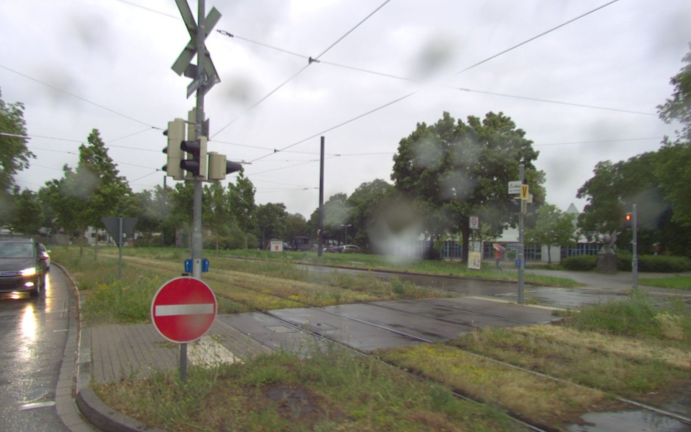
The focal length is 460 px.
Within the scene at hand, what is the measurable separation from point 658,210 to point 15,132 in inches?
2346

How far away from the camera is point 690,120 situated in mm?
31610

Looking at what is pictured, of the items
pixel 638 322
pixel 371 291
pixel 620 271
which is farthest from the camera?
pixel 620 271

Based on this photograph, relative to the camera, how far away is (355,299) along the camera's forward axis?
42.7 feet

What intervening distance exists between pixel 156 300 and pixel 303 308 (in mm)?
3379

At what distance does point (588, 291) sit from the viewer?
60.2ft

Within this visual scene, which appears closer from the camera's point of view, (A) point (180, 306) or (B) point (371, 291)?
(A) point (180, 306)

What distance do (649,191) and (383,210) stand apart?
2748cm

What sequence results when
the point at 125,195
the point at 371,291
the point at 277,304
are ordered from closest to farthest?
the point at 277,304
the point at 371,291
the point at 125,195

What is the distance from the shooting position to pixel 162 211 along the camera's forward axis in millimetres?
78408

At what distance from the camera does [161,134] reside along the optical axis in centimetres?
673

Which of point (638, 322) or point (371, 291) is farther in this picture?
point (371, 291)

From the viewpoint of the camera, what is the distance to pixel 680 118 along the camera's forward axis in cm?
3224

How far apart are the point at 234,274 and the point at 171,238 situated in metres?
51.3

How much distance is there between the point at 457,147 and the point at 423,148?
2.66 metres

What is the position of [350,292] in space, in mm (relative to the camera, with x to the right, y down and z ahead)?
(168, 2397, 14943)

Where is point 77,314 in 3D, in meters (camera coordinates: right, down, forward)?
(-5.45, 1.95, 9.11)

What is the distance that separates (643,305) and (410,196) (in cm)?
3026

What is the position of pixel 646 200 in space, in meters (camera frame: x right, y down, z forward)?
(31.50, -1.51, 50.77)

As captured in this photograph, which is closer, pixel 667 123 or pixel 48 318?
pixel 48 318

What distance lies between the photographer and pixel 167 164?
6781 millimetres

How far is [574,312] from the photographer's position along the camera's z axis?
10.5 m

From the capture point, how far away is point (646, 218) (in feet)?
172
